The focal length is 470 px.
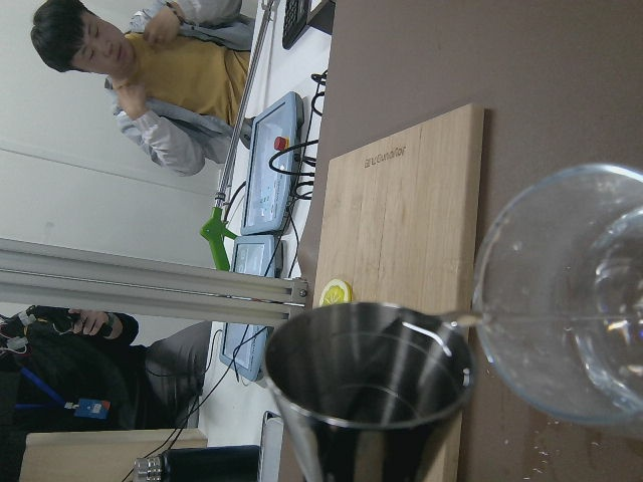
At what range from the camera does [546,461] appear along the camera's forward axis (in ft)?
1.02

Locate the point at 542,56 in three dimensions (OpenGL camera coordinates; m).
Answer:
(0.173, 0.148, -0.367)

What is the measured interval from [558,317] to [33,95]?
2542 millimetres

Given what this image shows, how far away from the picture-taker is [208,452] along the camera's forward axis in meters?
0.85

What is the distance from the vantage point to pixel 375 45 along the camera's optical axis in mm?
588

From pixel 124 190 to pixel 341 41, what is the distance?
1.95m

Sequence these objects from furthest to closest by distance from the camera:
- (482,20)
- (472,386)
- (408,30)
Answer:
(408,30) > (482,20) > (472,386)

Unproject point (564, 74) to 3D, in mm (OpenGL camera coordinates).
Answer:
(181, 126, -348)

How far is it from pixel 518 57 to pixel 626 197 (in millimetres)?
314

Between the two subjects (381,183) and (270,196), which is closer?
(381,183)

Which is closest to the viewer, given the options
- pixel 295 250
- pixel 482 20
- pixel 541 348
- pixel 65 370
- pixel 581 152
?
pixel 541 348

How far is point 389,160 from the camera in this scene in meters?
0.49

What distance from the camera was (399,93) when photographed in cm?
52.5

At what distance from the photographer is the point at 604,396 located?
0.13m

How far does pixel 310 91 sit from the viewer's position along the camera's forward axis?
96.3 cm

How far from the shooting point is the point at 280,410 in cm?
17.9

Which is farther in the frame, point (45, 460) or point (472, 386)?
point (45, 460)

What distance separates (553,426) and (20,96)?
249.9 centimetres

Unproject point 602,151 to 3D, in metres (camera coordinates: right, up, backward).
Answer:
(0.188, 0.062, -0.313)

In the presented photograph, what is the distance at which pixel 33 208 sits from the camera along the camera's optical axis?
2.14m

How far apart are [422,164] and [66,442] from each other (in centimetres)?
102.5

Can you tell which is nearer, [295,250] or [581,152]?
[581,152]

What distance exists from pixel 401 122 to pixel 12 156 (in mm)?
2190
